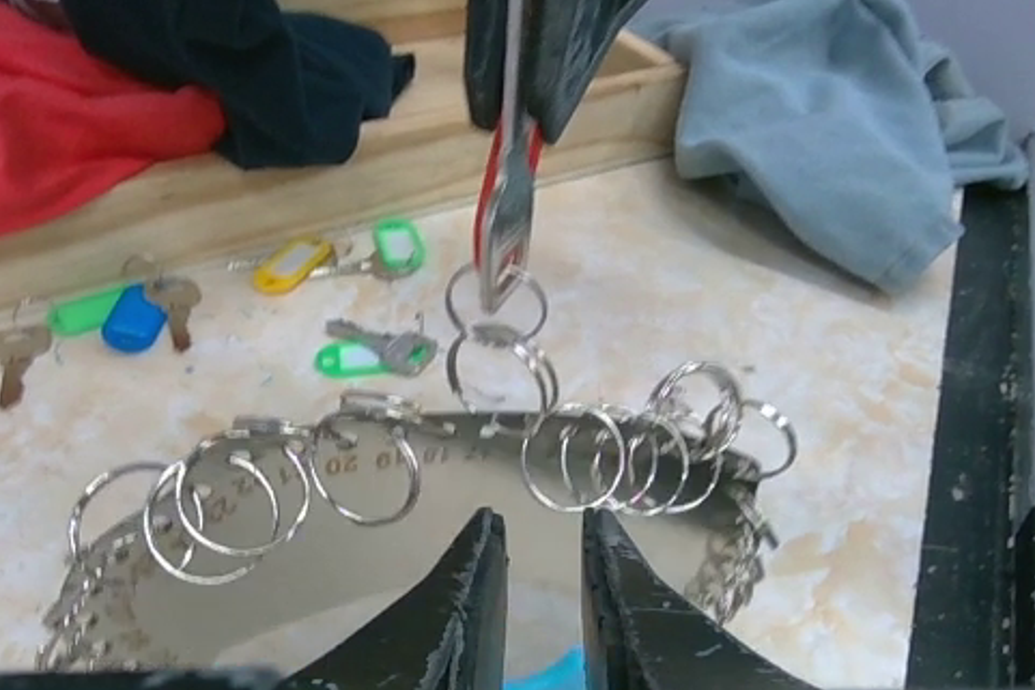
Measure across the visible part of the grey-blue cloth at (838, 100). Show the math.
Real span ≈ 13.7 cm
Edges: (739, 186), (918, 32)
Apparent span = √((918 - 739)² + (186 - 32)²) = 236 px
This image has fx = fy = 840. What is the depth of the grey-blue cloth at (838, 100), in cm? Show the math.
Distance from the camera = focal length × real span / apparent span = 840 × 13.7 / 236 = 48.8 cm
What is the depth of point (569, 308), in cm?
41.3
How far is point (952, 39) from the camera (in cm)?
59.0
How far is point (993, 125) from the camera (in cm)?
53.7
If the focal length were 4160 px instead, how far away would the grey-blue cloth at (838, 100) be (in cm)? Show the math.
Distance from the camera = focal length × real span / apparent span = 4160 × 13.7 / 236 = 241.5 cm
